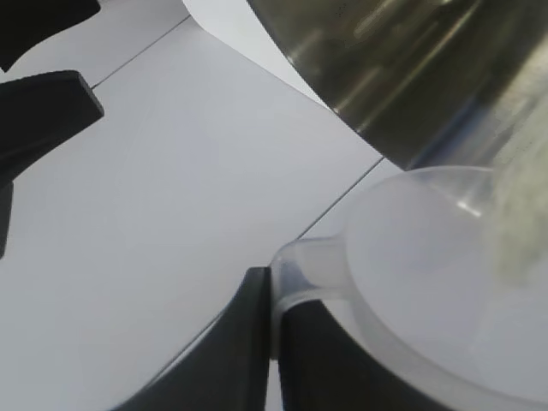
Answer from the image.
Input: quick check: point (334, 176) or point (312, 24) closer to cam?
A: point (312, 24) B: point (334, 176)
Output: A
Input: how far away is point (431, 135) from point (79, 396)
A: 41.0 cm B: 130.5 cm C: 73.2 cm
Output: A
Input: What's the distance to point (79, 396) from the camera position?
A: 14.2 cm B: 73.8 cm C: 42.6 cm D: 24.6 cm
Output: C
